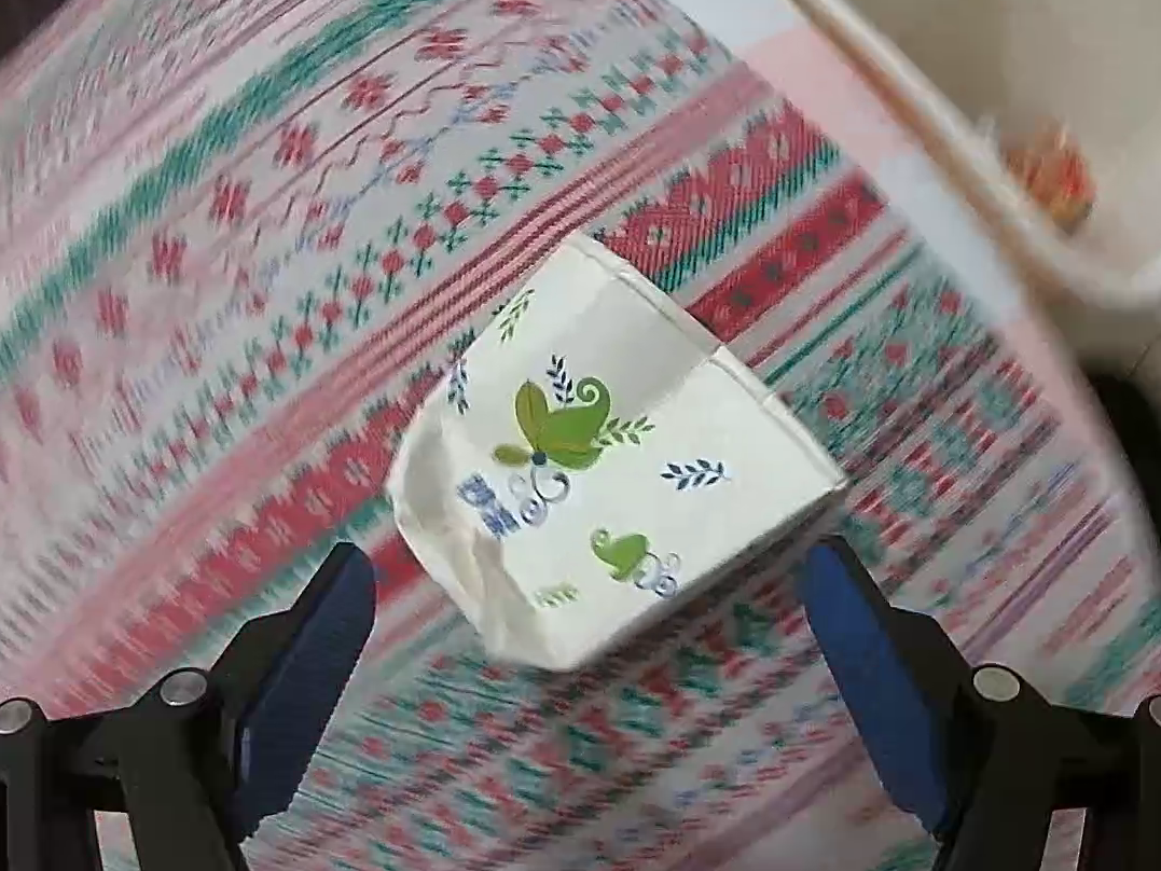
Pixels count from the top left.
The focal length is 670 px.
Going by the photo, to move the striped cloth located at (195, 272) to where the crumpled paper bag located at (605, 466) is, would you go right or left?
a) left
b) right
b)
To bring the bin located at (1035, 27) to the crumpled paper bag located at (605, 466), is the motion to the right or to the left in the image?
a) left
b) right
a)
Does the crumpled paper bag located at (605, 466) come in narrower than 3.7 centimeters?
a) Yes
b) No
b)
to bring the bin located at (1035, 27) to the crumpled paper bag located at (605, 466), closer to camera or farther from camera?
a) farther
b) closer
b)
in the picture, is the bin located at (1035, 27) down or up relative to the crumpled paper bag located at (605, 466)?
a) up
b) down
a)
